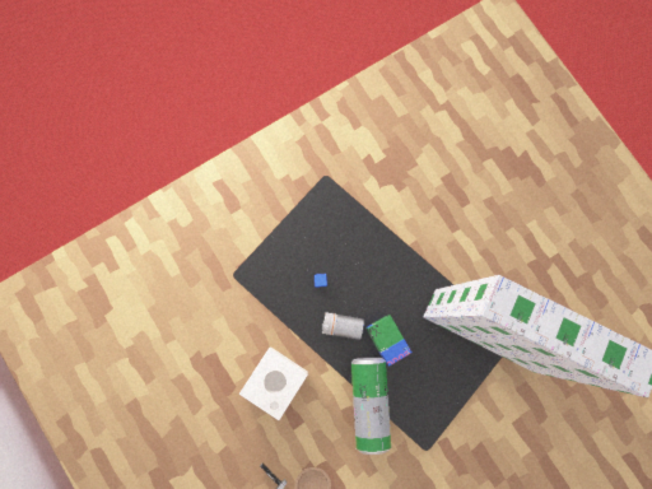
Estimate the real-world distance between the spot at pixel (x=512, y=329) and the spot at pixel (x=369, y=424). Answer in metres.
Roughly 0.280 m.

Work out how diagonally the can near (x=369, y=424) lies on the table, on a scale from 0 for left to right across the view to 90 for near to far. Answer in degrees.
Roughly 87 deg.

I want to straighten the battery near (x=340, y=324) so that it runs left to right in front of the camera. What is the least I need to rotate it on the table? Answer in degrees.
Roughly 10 deg.

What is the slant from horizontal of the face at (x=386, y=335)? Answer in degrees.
Roughly 0 deg.

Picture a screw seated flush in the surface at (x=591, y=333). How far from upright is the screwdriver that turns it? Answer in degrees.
Roughly 0 deg.

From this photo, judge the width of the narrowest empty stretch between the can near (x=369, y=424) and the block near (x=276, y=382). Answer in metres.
Roughly 0.068 m.

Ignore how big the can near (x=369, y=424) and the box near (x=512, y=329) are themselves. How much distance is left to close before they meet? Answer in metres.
Roughly 0.096 m.

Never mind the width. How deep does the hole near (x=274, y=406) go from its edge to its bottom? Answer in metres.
Roughly 0.007 m.

